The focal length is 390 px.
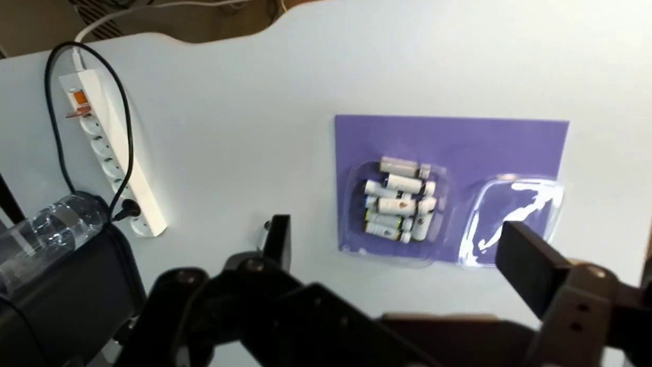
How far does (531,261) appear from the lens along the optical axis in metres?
0.14

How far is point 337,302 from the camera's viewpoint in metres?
0.09

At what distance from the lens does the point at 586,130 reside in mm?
529

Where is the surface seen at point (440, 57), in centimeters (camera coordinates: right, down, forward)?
(15.6, -17.2, 53.1)

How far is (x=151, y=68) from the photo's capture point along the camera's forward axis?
0.64m

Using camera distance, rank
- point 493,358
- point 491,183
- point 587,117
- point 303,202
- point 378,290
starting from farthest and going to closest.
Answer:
point 378,290 → point 303,202 → point 491,183 → point 587,117 → point 493,358

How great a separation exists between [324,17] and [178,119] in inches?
12.04

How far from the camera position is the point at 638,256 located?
59.2cm

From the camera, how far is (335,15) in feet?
1.77

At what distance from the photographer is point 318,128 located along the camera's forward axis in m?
0.62

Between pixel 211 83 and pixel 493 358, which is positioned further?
pixel 211 83

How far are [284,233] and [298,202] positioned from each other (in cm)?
54.9

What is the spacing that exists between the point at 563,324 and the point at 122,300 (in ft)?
3.10

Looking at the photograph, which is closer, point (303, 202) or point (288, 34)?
point (288, 34)

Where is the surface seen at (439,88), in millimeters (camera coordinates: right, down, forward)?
(160, -134, 549)

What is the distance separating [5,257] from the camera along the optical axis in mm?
679

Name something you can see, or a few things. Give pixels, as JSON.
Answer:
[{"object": "black cable", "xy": [48, 98]}, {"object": "clear lid", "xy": [511, 215]}]

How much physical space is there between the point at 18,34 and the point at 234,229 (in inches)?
41.11
